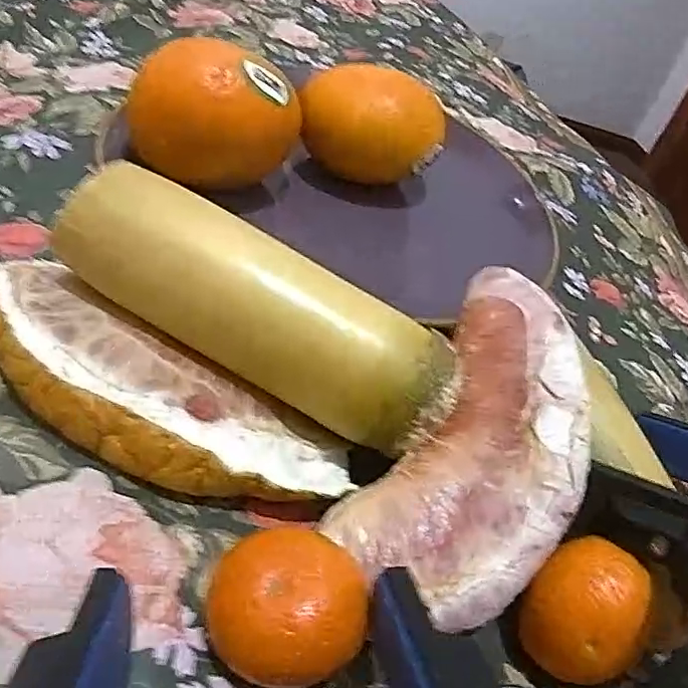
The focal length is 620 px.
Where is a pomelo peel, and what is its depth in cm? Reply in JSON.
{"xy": [134, 404], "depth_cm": 14.1}
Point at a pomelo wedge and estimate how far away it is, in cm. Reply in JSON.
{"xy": [485, 474], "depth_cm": 13.3}
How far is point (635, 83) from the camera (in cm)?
165.0
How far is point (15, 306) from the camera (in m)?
0.15
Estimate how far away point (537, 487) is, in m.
0.13
